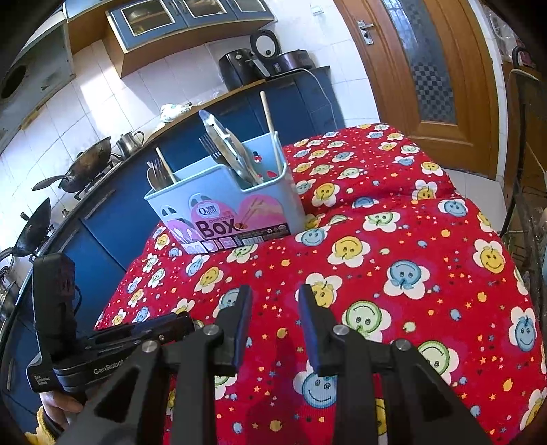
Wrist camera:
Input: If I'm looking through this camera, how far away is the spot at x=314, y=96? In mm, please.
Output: Somewhere near 1070 mm.
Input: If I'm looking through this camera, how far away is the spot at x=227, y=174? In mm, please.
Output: Somewhere near 199 mm.
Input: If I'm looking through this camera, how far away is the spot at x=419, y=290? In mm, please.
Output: Somewhere near 126 mm.
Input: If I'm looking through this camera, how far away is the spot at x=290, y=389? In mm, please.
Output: Somewhere near 116 mm.
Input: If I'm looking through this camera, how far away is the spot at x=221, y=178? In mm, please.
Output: Somewhere near 202 mm.
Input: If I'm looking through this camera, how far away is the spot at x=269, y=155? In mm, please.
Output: Somewhere near 241 mm.
